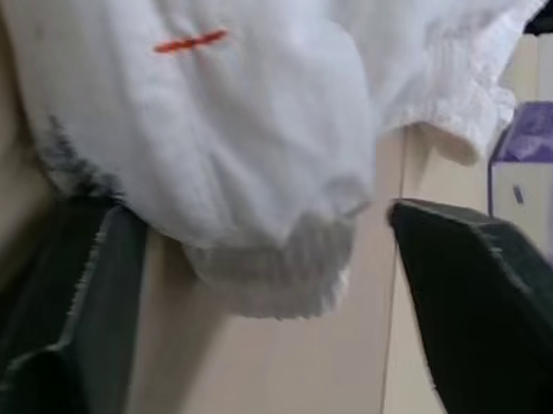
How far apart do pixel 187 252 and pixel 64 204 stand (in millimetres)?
28

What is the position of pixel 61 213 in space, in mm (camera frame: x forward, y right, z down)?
(74, -29, 1)

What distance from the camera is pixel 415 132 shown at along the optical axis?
0.254 meters

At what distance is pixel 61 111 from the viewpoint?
7.0 cm

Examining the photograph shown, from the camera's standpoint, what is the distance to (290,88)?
7.5 centimetres

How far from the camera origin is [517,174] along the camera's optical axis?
38.8cm

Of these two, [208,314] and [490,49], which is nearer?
[208,314]

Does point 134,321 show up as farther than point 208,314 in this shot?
No

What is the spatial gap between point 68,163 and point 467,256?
0.178 feet

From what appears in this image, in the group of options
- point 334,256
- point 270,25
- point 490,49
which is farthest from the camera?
point 490,49

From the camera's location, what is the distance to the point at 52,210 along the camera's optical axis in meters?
0.075

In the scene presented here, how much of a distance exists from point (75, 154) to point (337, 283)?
61 mm

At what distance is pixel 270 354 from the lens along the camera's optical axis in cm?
13.8

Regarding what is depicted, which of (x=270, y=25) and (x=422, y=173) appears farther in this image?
(x=422, y=173)

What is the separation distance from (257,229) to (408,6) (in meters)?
0.045

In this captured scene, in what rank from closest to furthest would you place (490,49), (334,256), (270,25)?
(270,25), (334,256), (490,49)

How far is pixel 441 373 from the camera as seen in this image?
0.086 m

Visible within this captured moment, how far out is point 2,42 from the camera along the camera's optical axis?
6.5cm

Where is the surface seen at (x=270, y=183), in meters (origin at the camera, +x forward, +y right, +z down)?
(0.081, -0.001, -0.003)

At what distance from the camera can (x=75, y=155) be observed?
0.073 m

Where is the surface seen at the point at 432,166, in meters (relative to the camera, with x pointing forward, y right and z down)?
(0.281, 0.075, -0.020)

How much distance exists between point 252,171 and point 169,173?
12mm
